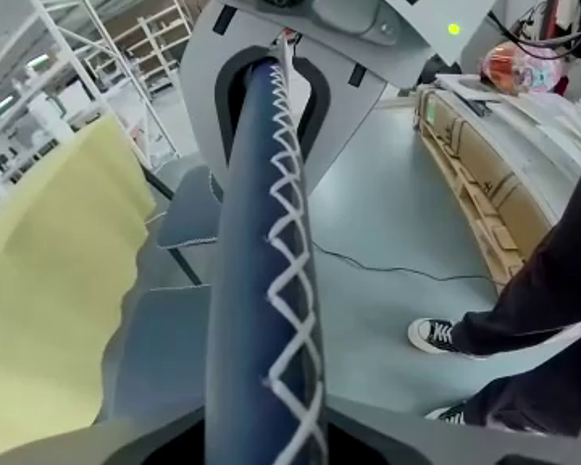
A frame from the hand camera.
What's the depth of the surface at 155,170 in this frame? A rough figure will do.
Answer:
roughly 2.0m
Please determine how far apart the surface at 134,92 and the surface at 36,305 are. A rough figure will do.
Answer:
roughly 2.4m
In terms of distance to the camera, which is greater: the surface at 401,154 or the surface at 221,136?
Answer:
the surface at 401,154
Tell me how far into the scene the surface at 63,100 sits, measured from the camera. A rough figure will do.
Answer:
roughly 1.4m
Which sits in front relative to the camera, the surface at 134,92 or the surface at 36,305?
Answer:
the surface at 36,305
